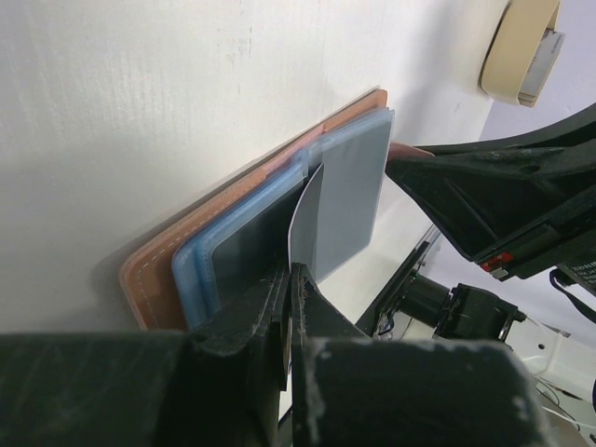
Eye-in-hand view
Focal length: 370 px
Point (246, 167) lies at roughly 125 millimetres from the camera.
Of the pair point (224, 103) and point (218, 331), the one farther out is point (224, 103).
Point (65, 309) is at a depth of 89 millimetres.
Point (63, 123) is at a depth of 71 millimetres.
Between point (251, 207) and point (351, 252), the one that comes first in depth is point (251, 207).
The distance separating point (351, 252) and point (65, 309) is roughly 158 millimetres.
